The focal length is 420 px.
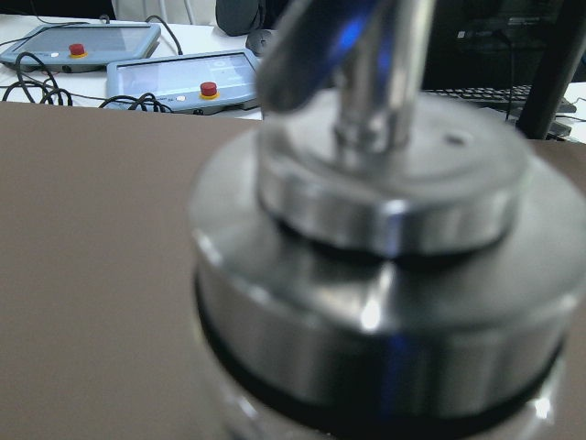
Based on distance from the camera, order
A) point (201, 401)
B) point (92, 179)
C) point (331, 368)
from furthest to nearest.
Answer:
1. point (92, 179)
2. point (201, 401)
3. point (331, 368)

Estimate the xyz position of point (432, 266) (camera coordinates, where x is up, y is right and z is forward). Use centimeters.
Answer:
(-1.6, 4.7, 14.3)

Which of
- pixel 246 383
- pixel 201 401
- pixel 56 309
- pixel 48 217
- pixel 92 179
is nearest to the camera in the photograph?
pixel 246 383

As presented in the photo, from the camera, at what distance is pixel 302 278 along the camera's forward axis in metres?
0.138

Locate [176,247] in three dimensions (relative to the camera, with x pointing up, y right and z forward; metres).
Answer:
(-0.025, -0.102, 0.368)

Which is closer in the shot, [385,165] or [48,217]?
[385,165]

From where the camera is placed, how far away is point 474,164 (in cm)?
16.0

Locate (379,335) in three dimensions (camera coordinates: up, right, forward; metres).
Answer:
(-0.035, 0.026, 0.128)

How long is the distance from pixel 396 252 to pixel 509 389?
7.4cm

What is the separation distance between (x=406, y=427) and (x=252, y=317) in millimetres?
66

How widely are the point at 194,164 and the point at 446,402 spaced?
377 mm

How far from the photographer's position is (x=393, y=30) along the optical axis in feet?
0.410

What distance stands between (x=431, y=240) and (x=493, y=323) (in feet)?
0.108

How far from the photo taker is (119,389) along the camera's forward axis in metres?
0.271

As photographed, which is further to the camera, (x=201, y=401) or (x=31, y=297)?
(x=31, y=297)

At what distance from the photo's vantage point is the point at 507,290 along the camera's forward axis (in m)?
0.147

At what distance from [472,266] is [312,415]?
77 mm

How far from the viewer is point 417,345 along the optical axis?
13.0 cm

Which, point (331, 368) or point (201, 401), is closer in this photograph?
point (331, 368)

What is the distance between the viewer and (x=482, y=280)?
0.474ft

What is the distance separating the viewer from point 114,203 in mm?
410

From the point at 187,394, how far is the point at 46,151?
0.347 metres

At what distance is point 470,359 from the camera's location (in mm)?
137
